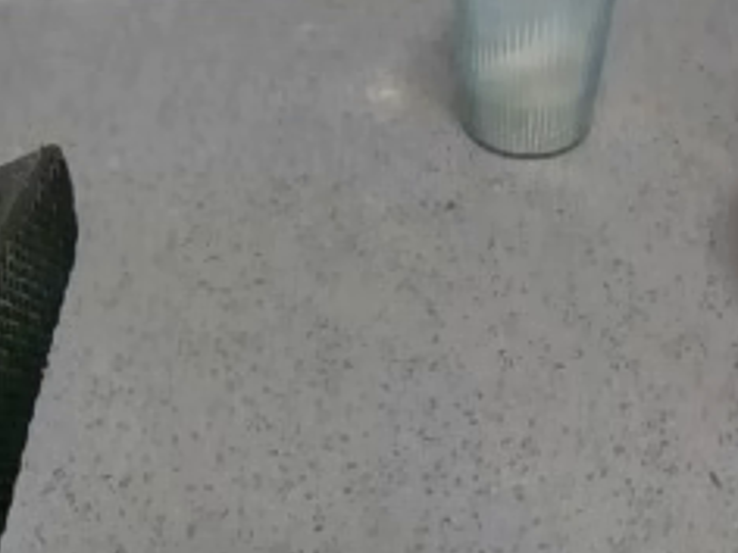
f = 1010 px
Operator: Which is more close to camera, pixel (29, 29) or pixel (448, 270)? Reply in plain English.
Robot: Out of pixel (29, 29) and pixel (448, 270), closest to the camera is pixel (448, 270).
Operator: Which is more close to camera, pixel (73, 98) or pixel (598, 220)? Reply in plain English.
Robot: Out of pixel (73, 98) and pixel (598, 220), closest to the camera is pixel (598, 220).
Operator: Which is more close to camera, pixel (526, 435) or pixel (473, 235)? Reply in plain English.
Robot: Out of pixel (526, 435) and pixel (473, 235), closest to the camera is pixel (526, 435).
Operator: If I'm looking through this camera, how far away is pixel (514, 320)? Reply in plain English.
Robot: By my estimate, pixel (514, 320) is 17.2 inches from the camera.
